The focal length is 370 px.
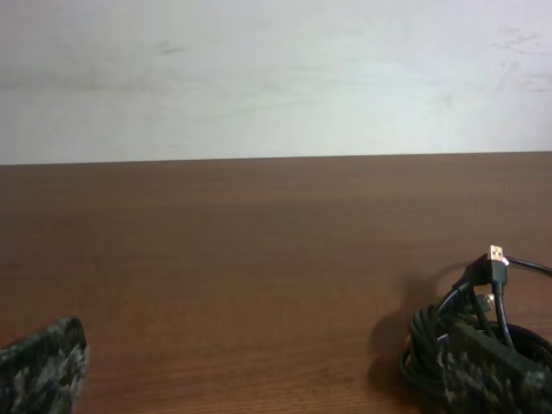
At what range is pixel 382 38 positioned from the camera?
1.867ft

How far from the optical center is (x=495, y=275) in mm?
298

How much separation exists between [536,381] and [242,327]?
27.0 centimetres

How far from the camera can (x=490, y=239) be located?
0.45m

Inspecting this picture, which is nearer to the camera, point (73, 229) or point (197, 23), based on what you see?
point (73, 229)

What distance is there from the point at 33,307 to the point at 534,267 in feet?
1.64

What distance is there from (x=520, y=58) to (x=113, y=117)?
2.178 feet

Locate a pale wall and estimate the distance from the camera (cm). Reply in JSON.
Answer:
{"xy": [271, 69], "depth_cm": 56.8}

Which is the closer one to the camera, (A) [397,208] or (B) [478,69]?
(A) [397,208]

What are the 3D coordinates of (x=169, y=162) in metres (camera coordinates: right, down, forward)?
(-0.173, -0.072, 0.607)

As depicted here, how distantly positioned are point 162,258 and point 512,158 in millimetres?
630

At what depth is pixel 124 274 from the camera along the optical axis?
0.37m

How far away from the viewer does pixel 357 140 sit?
645 millimetres

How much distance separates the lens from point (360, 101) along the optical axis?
61.3 cm

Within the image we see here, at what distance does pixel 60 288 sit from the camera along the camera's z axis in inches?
13.71

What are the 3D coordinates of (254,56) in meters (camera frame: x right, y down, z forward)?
(-0.032, -0.224, 0.556)

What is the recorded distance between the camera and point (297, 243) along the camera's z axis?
426mm

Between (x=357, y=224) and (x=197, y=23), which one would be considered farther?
(x=197, y=23)
